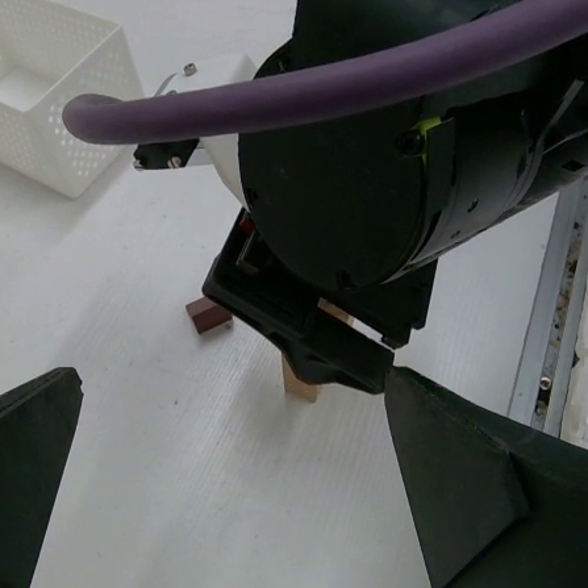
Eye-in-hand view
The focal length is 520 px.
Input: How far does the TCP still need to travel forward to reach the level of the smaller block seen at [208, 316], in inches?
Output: About 6.6 in.
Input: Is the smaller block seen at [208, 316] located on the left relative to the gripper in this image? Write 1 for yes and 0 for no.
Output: 1
